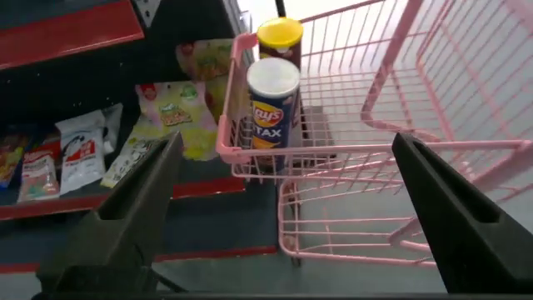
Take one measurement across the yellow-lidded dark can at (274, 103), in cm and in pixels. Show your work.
Real size ≈ 5.4 cm
Edges: (252, 103), (294, 103)
Apparent size = 294 − 252 = 42 px
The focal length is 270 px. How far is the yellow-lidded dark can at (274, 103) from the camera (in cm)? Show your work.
Distance = focal length × real size ÷ apparent size = 270 × 5.4 ÷ 42 = 34.7 cm
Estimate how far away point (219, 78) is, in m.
0.659
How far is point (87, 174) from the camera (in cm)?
71.1
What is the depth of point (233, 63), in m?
0.521
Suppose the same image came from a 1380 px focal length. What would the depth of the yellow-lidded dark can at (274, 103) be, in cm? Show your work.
Distance = focal length × real size ÷ apparent size = 1380 × 5.4 ÷ 42 = 177.4 cm
